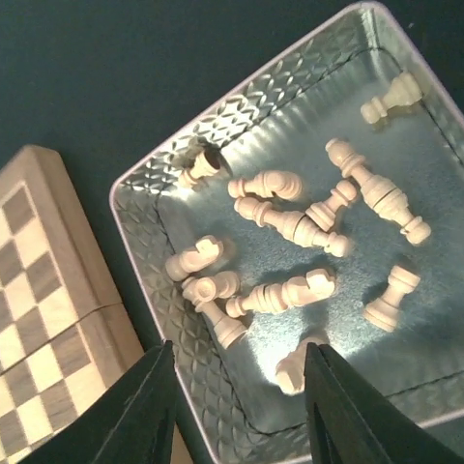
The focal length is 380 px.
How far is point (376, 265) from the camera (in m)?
0.200
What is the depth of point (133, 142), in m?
0.277
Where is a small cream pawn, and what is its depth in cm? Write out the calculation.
Location: (380, 311)
Edges: (375, 325), (405, 270)
Size in the image = √((405 - 375)² + (325 - 270)²) = 63 px
Real size ≈ 3.1 cm
Depth = focal length × real size / size in the image = 380 × 3.1 / 63 = 18.7 cm
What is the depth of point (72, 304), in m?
0.266
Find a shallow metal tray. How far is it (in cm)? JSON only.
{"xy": [463, 352], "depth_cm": 18.2}
